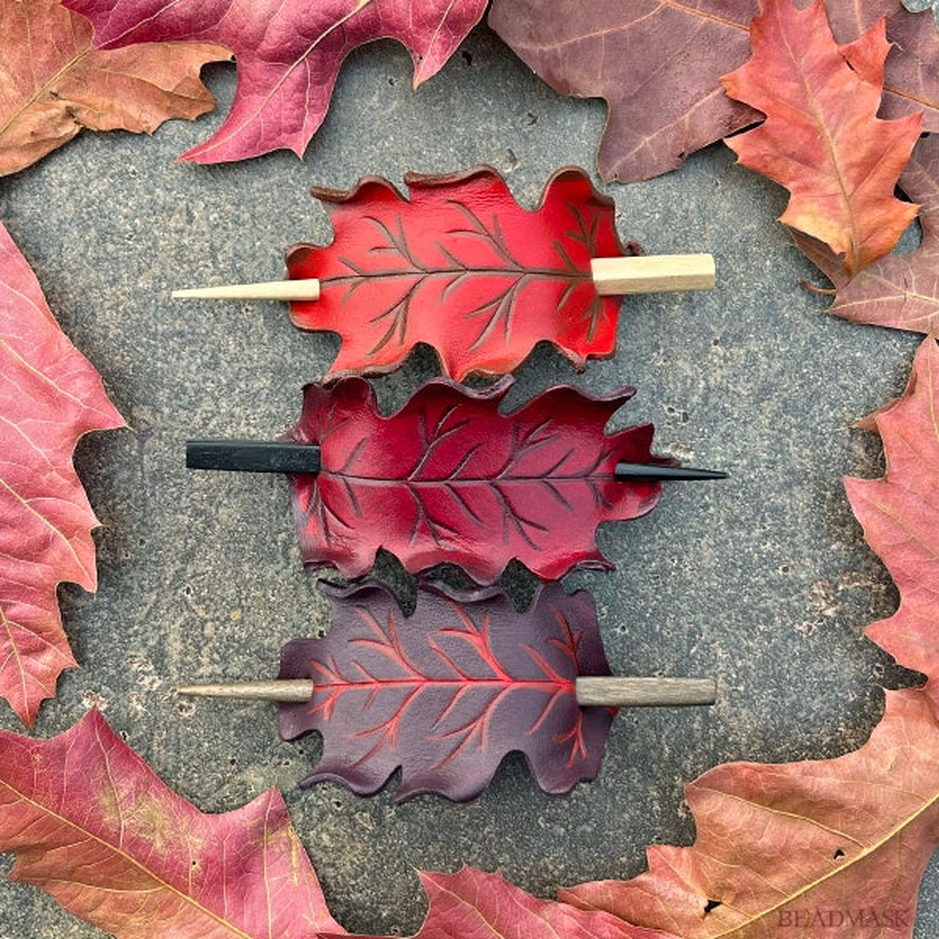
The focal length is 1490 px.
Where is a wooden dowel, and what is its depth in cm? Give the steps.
Pixel: (604, 279)
Edge pixels: (172, 293), (712, 269)
Size in the image = √((712 − 172)² + (293 − 269)²) = 541 px
True size ≈ 15.6 cm
Depth = focal length × true size ÷ size in the image = 1490 × 15.6 ÷ 541 = 43.0 cm
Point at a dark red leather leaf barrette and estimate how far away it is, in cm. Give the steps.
Pixel: (459, 476)
Edge pixels: (187, 462), (722, 476)
Size in the image = √((722 − 187)² + (476 − 462)²) = 535 px
True size ≈ 15.3 cm
Depth = focal length × true size ÷ size in the image = 1490 × 15.3 ÷ 535 = 42.6 cm
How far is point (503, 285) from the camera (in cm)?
43.1
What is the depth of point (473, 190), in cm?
43.2
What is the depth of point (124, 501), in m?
0.463
